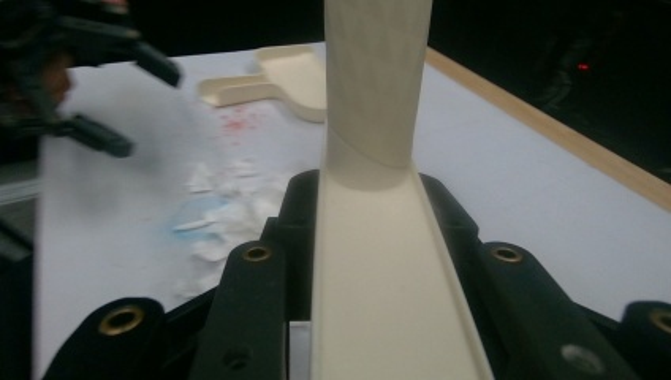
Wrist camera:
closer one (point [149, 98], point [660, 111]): Point [149, 98].
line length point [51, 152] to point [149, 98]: 112mm.
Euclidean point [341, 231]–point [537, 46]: 1800mm.
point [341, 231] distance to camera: 81mm.
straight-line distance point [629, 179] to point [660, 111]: 1364mm.
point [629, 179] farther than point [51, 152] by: 92mm.
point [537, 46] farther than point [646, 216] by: 1185mm.
